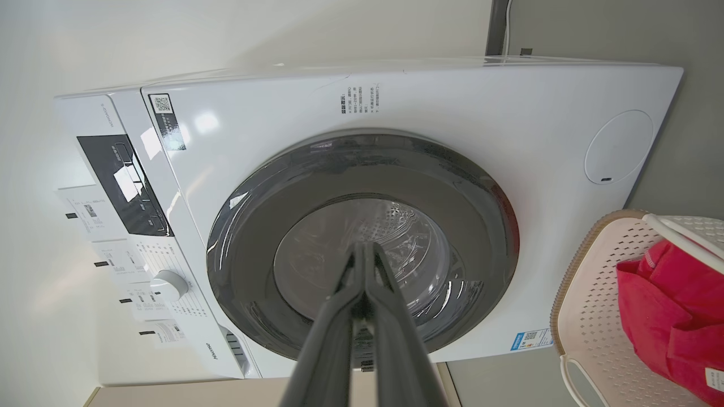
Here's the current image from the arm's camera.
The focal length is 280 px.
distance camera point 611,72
Around 29.1 centimetres.
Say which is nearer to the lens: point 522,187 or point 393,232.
Point 522,187.
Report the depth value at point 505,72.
Around 29.2 centimetres.
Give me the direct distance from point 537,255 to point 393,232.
Around 22.2 centimetres.
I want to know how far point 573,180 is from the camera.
Around 35.7 centimetres.
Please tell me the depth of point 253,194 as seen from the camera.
Around 33.6 centimetres.
